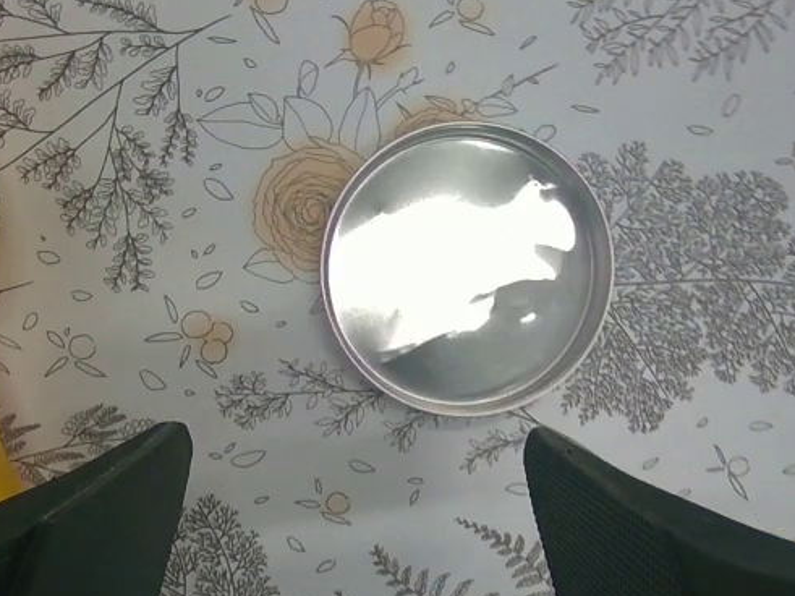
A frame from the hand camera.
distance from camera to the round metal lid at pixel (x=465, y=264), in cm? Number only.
19.8

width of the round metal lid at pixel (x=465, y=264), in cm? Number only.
9.0

